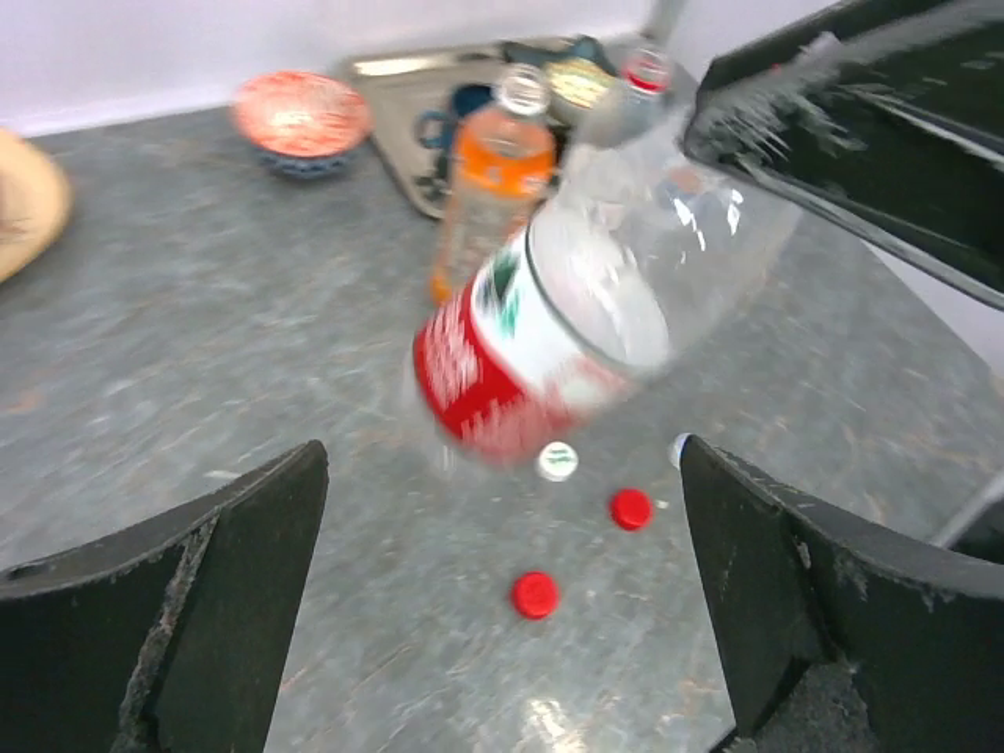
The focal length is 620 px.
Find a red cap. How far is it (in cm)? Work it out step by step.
Location: (535, 592)
Edge pixels: (519, 578), (551, 611)
Size in pixels = sqrt((551 - 519)^2 + (611 - 578)^2) = 46 px
Actual size ≈ 3.1 cm
Distance = focal length * actual size / size in pixels = 620 * 3.1 / 46 = 41.8 cm
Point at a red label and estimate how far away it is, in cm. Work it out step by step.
Location: (496, 419)
Edge pixels: (430, 318), (532, 454)
Size in pixels = sqrt((532 - 430)^2 + (454 - 318)^2) = 170 px
Actual size ≈ 5.9 cm
Distance = focal length * actual size / size in pixels = 620 * 5.9 / 170 = 21.5 cm
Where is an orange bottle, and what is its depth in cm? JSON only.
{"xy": [504, 145], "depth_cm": 39.6}
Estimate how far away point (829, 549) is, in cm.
8.5
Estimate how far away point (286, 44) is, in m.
0.63
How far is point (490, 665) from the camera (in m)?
0.40
